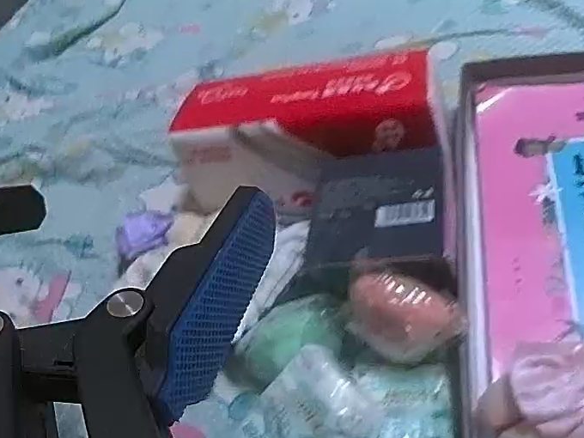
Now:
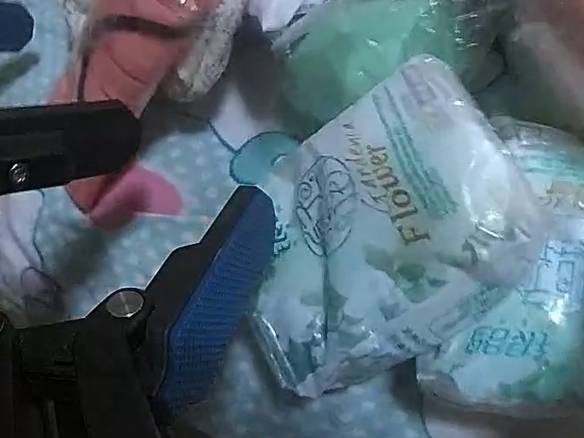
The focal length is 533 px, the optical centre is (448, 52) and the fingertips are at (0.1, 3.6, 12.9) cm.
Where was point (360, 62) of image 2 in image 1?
[280, 350]
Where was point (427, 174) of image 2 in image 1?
[315, 398]
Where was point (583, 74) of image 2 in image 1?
[382, 341]
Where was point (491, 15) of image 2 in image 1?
[337, 319]
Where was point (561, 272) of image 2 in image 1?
[394, 432]
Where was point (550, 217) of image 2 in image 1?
[383, 408]
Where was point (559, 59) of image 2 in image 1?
[368, 337]
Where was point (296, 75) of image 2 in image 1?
[251, 361]
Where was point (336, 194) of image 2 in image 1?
[280, 413]
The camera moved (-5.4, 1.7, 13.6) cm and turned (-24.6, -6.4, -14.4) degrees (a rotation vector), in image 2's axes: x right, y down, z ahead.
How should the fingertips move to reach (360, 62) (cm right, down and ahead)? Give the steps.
In image 1: (280, 350)
Lens distortion: too large to triangulate
Estimated depth ≈ 14.0 cm
Right of the camera = (x - centre x) · depth / focal length = (360 - 448) · 14.0 / 533 = -2.3 cm
Down from the camera = (y - centre y) · depth / focal length = (62 - 52) · 14.0 / 533 = 0.3 cm
From the fingertips = (right, down, depth) - fingertips = (-2.3, 0.3, 14.0) - (0.1, 3.6, 12.9) = (-2.4, -3.3, 1.1) cm
Is that point where the fingertips would close? no
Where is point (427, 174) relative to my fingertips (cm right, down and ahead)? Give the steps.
In image 1: (315, 398)
Lens distortion: too large to triangulate
Estimated depth ≈ 10.6 cm
Right of the camera = (x - centre x) · depth / focal length = (427 - 448) · 10.6 / 533 = -0.4 cm
Down from the camera = (y - centre y) · depth / focal length = (174 - 52) · 10.6 / 533 = 2.4 cm
From the fingertips = (right, down, depth) - fingertips = (-0.4, 2.4, 10.6) - (0.1, 3.6, 12.9) = (-0.5, -1.2, -2.3) cm
Is that point where the fingertips would close? maybe
